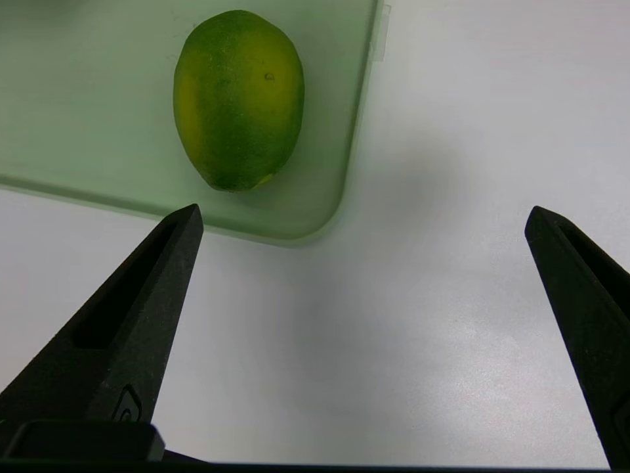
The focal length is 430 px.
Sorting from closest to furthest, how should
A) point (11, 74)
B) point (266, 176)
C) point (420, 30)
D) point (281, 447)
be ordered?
point (266, 176) → point (420, 30) → point (281, 447) → point (11, 74)

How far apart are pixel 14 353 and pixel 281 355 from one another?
186mm

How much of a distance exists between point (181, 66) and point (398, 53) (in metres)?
0.115

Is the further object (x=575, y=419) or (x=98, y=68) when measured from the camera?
(x=98, y=68)

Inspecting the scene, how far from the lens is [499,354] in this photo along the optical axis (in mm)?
227

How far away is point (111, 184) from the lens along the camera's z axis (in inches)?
10.45

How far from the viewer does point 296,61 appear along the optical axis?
0.658 ft

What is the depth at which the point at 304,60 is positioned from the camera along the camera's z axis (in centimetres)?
23.9

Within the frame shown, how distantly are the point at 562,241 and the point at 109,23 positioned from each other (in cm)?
27.7

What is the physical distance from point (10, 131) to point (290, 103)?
0.667 ft

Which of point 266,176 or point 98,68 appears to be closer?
point 266,176

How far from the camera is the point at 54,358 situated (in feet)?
0.235

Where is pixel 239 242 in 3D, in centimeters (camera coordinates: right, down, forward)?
(-4.4, 0.3, 25.3)

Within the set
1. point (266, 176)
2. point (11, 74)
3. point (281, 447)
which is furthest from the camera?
point (11, 74)

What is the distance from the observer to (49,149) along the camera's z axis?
10.73 inches

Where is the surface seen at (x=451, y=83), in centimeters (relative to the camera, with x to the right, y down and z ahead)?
(7.3, -8.2, 22.7)

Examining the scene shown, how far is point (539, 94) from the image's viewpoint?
0.717 feet

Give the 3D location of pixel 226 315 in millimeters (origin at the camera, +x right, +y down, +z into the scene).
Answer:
(-53, 47, 257)

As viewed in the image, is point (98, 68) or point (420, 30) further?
point (98, 68)

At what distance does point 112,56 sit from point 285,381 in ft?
0.729

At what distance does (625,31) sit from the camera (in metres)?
0.210

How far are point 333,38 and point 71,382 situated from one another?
22.0 cm

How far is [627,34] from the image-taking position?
21.0 centimetres
